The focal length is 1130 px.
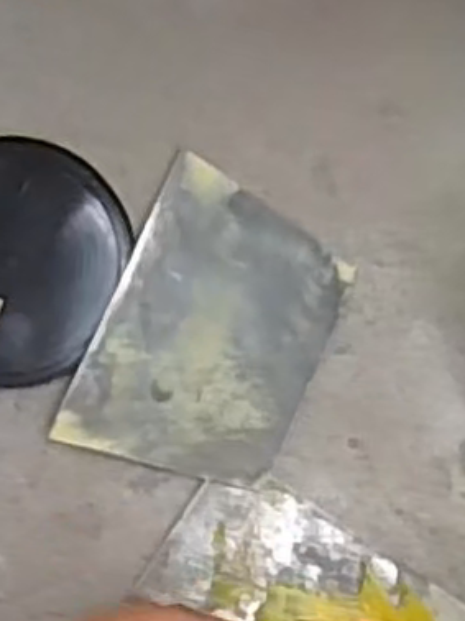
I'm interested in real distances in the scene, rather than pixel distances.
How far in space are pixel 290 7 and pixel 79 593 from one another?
296 millimetres

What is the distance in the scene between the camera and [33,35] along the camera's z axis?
530mm

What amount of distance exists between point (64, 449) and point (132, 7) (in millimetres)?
212

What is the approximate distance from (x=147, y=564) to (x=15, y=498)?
67 mm

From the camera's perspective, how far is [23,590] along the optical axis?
0.50 meters

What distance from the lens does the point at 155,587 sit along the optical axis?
1.645ft

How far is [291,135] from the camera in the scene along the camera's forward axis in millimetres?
552

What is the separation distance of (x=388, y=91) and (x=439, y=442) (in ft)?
0.55

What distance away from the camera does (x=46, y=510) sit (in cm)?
50.8

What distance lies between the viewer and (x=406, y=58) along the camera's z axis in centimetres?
55.9

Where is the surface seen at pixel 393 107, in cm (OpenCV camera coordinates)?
(7.6, -9.6, 55.6)

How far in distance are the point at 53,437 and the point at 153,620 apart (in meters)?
0.12

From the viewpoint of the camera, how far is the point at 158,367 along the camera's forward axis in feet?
1.69

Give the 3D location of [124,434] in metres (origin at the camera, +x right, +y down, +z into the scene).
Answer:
(-0.049, 0.056, 0.505)

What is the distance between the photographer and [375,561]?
1.688 ft

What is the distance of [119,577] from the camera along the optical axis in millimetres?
508

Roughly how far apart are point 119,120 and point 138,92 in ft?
0.05

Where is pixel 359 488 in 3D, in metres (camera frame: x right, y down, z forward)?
(0.058, 0.082, 0.522)
